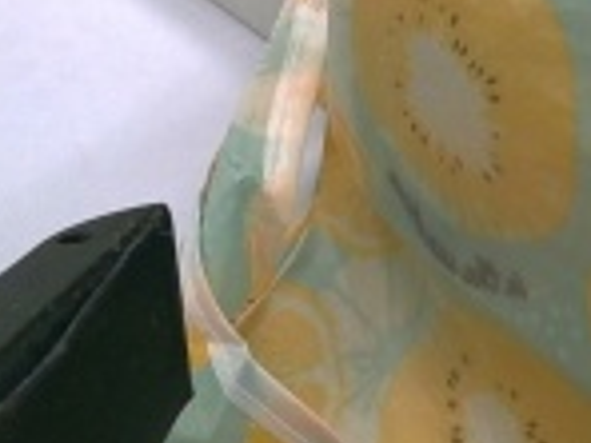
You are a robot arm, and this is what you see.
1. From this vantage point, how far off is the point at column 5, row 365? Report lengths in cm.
Approximately 7.1 cm
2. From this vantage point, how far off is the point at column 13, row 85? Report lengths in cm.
Approximately 28.4 cm
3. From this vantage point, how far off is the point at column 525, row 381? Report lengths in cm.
Approximately 14.6 cm
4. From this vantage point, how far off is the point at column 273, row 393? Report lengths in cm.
Approximately 15.2 cm
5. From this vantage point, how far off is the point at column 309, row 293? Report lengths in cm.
Approximately 17.9 cm
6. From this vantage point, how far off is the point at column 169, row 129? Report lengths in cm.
Approximately 26.6 cm
